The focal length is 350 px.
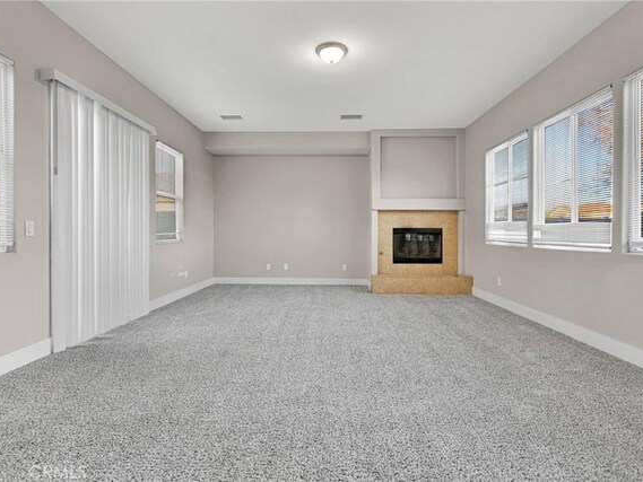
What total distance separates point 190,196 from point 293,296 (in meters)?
2.52

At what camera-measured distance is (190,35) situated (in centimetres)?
333

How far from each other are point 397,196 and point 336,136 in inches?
64.7

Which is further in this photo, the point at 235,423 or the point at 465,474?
the point at 235,423

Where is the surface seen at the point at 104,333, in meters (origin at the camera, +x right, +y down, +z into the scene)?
(-2.22, 0.95, 3.51)

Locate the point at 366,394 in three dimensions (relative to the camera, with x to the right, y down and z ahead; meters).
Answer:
(0.28, 0.96, 2.20)

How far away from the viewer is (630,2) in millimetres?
2888

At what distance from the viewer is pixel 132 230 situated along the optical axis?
4.08 m

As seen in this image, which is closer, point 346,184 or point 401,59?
point 401,59

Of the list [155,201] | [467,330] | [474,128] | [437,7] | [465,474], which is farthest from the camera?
[474,128]

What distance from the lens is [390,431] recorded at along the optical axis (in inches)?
69.8

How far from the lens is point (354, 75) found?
4.26 meters

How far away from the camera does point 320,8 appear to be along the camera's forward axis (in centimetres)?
296

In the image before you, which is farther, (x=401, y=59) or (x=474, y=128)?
(x=474, y=128)

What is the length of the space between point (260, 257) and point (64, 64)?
4.77 metres

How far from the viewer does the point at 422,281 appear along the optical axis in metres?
6.09

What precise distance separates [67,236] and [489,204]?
5.62m

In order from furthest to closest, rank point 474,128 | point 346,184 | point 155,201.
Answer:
point 346,184, point 474,128, point 155,201

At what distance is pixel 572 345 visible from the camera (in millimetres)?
3262

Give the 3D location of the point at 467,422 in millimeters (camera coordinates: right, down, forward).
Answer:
(768, 962, 1870)

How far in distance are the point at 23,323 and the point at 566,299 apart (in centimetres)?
496

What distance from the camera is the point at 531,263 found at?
437 centimetres

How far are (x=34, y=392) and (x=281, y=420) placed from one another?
1631 mm
